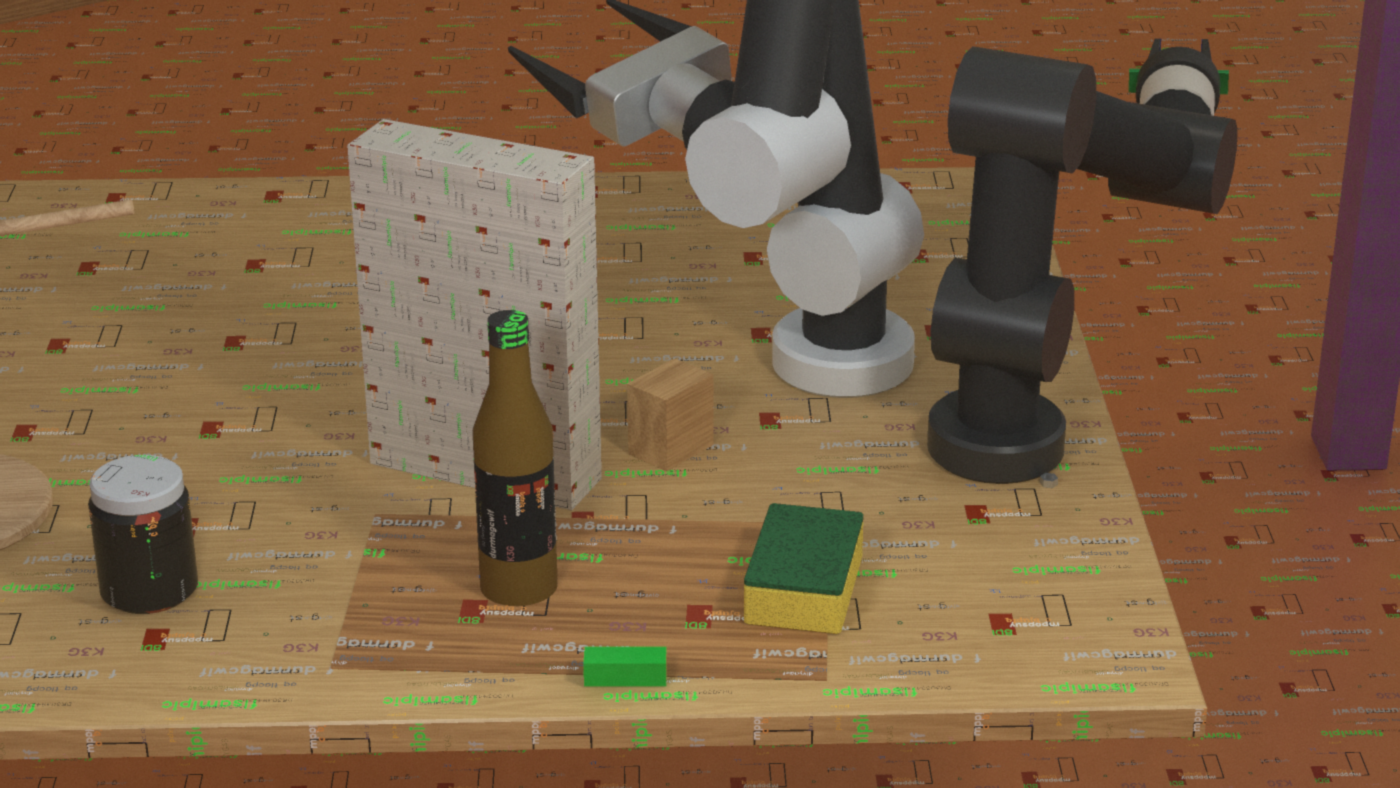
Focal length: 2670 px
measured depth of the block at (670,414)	2.20 m
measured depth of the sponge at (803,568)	2.01 m
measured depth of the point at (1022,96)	2.07 m
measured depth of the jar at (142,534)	1.99 m
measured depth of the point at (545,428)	1.99 m
